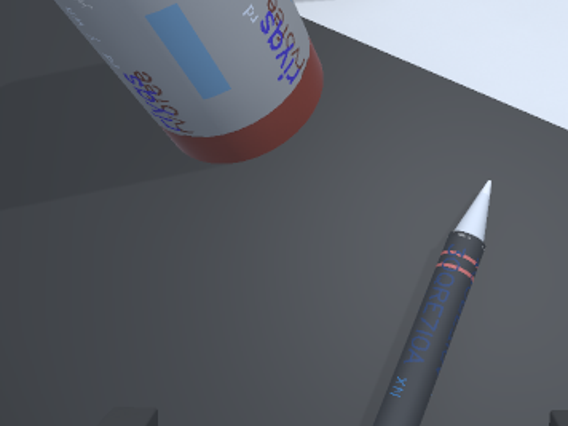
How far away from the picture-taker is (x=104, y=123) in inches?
9.70

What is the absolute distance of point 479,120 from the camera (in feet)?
0.631

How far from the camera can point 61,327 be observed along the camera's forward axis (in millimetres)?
208

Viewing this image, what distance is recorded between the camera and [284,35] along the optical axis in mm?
192

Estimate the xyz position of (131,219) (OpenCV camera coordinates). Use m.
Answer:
(-0.048, 0.002, 0.219)

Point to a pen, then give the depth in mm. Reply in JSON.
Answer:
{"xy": [409, 393], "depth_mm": 151}

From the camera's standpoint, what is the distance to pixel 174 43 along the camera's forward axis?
0.172 metres

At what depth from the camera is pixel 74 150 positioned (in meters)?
0.245

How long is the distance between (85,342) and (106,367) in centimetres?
1.2

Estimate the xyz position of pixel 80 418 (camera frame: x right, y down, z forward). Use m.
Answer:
(-0.054, 0.055, 0.190)

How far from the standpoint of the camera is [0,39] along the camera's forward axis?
0.966 feet

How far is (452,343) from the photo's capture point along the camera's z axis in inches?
6.42
